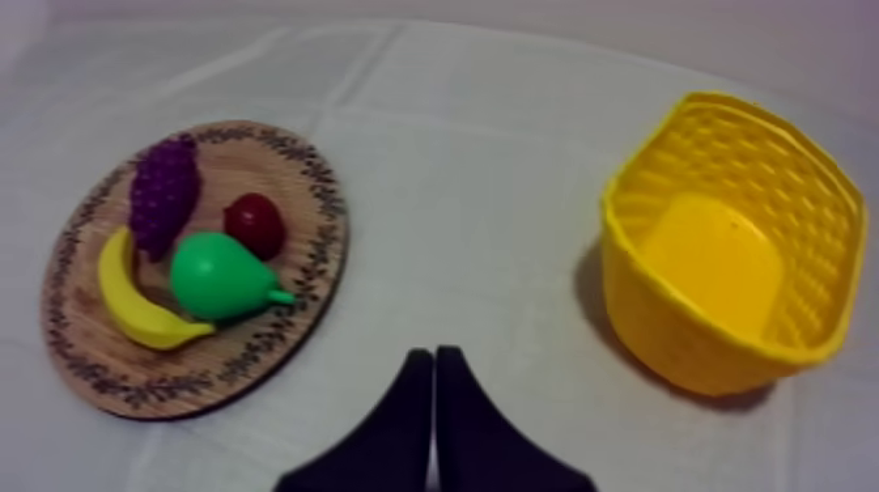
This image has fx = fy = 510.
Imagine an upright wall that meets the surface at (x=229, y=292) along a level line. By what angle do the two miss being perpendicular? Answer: 58 deg
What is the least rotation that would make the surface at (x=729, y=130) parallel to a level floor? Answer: 78 deg
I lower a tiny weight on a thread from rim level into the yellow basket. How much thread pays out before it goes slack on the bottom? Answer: 10.1cm
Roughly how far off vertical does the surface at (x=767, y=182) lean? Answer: 12 deg
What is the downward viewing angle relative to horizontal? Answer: 55 deg
